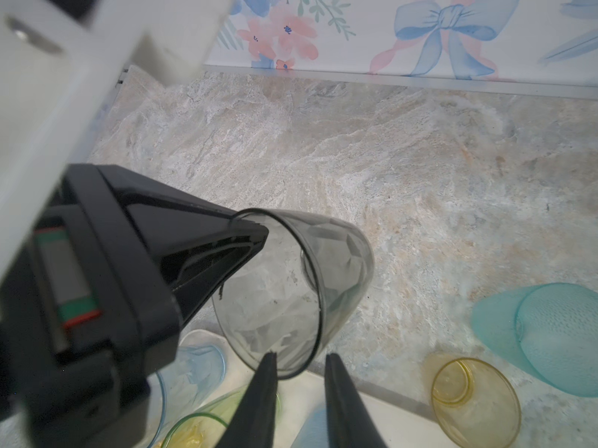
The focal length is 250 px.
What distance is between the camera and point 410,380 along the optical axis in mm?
310

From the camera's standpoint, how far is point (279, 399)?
13.10 inches

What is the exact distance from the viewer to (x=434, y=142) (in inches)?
14.97

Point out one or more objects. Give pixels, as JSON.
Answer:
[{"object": "tall teal glass", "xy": [558, 337]}]

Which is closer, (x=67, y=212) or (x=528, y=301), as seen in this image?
(x=67, y=212)

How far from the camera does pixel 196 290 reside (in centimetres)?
12.1

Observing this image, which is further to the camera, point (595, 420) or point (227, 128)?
point (227, 128)

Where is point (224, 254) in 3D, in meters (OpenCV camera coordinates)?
(-0.038, 0.015, 0.128)

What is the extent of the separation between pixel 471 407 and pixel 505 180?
0.277m

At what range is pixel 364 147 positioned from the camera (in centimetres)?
40.3

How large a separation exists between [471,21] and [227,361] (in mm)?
558

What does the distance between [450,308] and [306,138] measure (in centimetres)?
32.1

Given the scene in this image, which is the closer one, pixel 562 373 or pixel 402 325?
pixel 562 373

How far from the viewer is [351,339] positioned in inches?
13.24

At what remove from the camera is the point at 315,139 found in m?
0.426

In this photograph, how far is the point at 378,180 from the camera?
385 mm

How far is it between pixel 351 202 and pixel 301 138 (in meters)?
0.138

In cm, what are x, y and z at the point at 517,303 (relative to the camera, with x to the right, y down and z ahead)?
(18.9, 6.4, 21.3)
